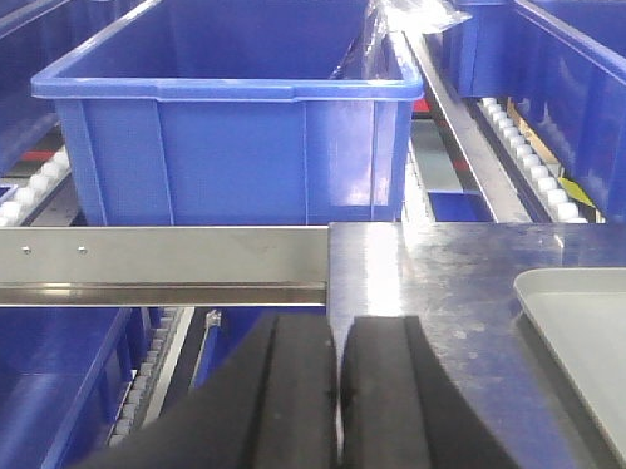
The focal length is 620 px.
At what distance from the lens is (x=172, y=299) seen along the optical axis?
0.64 m

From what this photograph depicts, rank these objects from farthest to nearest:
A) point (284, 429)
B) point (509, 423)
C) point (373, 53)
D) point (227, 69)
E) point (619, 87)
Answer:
point (227, 69), point (373, 53), point (619, 87), point (509, 423), point (284, 429)

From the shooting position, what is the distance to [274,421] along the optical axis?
8.7 cm

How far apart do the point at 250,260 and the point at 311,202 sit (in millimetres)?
86

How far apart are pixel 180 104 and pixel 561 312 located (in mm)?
359

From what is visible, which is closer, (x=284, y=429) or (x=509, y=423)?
(x=284, y=429)

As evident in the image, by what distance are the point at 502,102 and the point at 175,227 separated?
650 mm

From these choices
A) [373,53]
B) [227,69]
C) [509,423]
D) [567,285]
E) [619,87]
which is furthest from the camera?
[227,69]

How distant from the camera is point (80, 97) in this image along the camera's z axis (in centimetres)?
54.7

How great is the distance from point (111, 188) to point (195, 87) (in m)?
0.14

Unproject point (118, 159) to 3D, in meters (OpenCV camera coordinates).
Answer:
(-0.183, -0.071, 0.588)

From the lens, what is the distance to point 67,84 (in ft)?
1.78

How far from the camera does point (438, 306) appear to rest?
0.44m

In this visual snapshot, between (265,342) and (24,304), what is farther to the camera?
(24,304)

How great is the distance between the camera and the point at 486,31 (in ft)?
3.23

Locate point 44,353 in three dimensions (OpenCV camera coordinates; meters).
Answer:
(-0.497, 0.219, 1.181)

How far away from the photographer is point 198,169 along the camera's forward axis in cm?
59.4

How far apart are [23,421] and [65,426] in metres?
0.24

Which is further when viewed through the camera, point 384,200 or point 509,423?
point 384,200

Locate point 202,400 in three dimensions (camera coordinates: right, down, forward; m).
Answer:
(-0.016, 0.023, 0.089)

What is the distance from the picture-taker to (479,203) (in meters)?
0.68

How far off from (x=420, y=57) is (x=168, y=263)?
74.9cm

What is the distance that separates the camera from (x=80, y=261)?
63.7 cm
